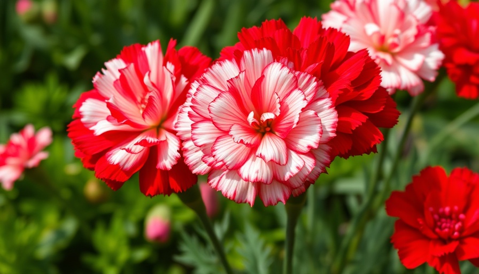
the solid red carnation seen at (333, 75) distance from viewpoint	0.28 metres
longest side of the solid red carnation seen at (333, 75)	0.06 metres
